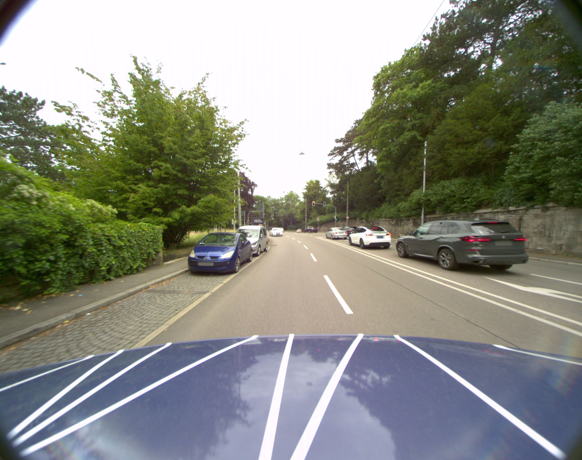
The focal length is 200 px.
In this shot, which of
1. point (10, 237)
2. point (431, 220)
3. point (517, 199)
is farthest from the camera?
point (431, 220)

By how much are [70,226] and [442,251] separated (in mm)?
10865

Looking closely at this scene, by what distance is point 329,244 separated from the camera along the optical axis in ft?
65.5

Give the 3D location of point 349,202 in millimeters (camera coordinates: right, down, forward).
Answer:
(11361, -6041, 40870)

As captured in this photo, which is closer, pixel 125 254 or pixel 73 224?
pixel 73 224

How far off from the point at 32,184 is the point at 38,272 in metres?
2.05

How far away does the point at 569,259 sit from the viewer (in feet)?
28.6

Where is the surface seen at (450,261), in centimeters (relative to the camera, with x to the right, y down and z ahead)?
(530, 97, 685)

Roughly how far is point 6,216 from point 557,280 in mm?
13453

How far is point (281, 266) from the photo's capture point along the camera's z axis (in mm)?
9216

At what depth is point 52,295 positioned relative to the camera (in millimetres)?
4110

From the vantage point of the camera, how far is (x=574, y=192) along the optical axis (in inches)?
327

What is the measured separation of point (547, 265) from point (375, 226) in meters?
23.3

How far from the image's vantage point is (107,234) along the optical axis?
18.6 ft

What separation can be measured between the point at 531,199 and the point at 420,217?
339 inches

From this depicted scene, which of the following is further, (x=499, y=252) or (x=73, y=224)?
(x=499, y=252)

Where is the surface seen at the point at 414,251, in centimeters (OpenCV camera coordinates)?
(529, 84, 884)

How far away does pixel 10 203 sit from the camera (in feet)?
12.5

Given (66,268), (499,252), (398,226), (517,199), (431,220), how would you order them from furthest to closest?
(398,226) > (431,220) > (517,199) > (499,252) > (66,268)

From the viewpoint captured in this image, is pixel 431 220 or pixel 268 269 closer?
pixel 268 269

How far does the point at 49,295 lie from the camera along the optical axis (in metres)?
4.07

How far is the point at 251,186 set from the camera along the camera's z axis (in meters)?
60.3

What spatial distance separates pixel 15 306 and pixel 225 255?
4.33 meters
